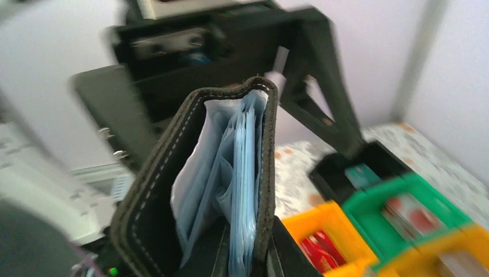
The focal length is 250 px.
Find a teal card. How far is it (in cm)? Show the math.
Pixel: (360, 174)
Edges: (349, 181), (373, 170)
Apparent span = √((373 − 349)² + (181 − 170)²) = 26 px
True span ≈ 6.5 cm
Depth = focal length × true span ÷ apparent span = 250 × 6.5 ÷ 26 = 62.5 cm
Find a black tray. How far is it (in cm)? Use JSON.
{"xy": [334, 164], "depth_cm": 58.4}
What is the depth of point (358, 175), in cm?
58.3
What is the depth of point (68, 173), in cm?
35.3
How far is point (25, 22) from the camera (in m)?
0.47
